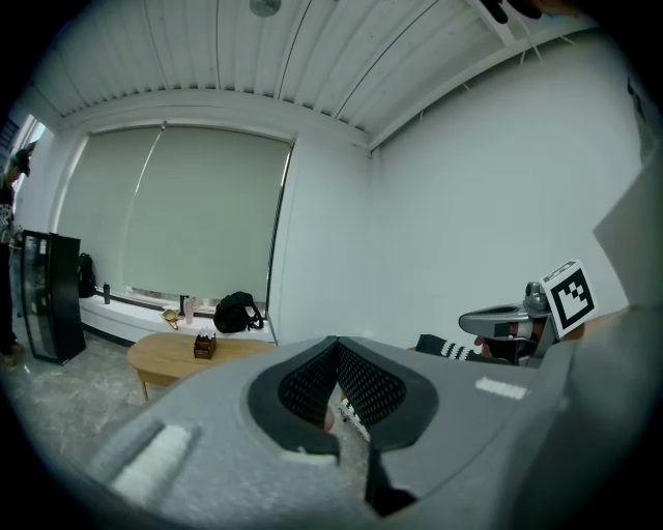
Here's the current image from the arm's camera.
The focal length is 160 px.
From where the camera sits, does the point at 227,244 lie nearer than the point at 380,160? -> Yes.
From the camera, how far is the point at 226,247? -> Approximately 137 centimetres.
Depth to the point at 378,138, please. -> Approximately 157 centimetres.
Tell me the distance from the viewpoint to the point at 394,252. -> Approximately 146 centimetres.
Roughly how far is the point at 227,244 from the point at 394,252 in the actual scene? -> Approximately 165 centimetres.
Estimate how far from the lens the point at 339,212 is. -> Approximately 166 centimetres.
